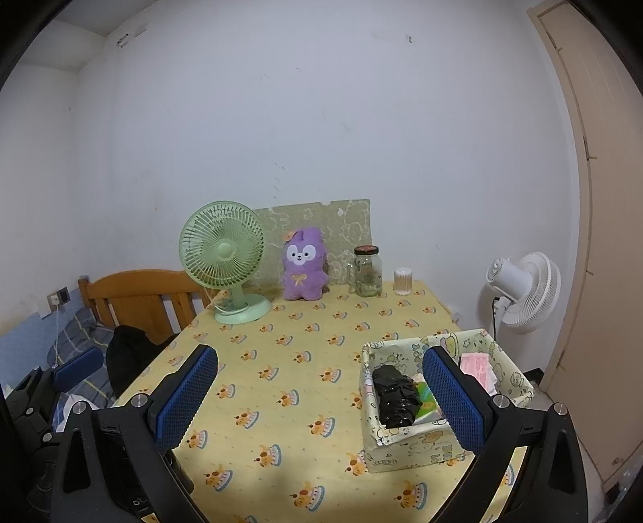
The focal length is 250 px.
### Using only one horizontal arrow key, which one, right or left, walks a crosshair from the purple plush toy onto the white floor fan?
right

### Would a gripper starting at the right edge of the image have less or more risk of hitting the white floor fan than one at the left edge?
more

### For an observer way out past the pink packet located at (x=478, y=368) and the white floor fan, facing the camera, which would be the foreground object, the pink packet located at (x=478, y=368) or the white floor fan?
the white floor fan

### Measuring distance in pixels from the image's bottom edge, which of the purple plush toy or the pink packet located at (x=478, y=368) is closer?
the pink packet

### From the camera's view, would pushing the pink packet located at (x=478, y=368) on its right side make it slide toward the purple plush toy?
yes

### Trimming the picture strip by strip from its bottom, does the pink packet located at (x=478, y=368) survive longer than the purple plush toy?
no

